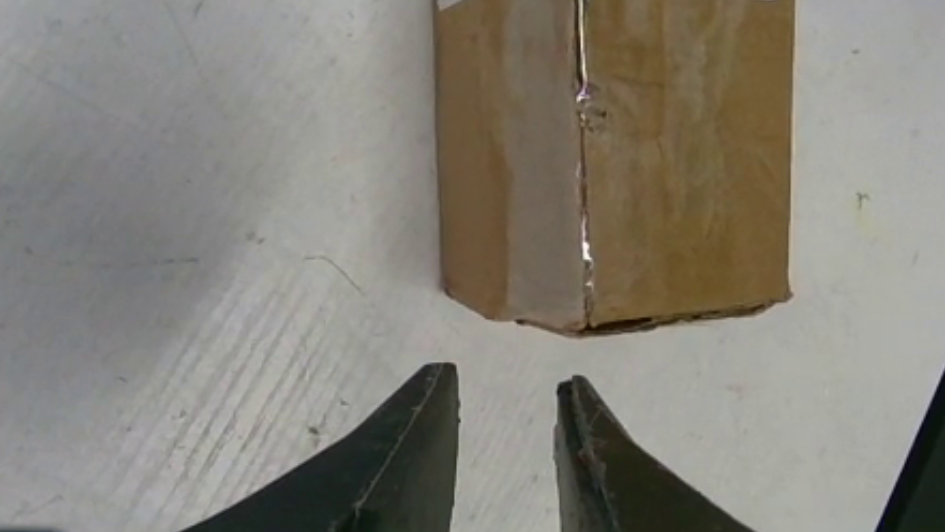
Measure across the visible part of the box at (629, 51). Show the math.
Real size ~ 9.6 cm
Edges: (436, 51), (791, 51)
Size in the image = 791 - 436 = 355 px
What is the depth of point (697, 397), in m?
0.318
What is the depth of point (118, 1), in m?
0.199
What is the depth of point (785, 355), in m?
0.343
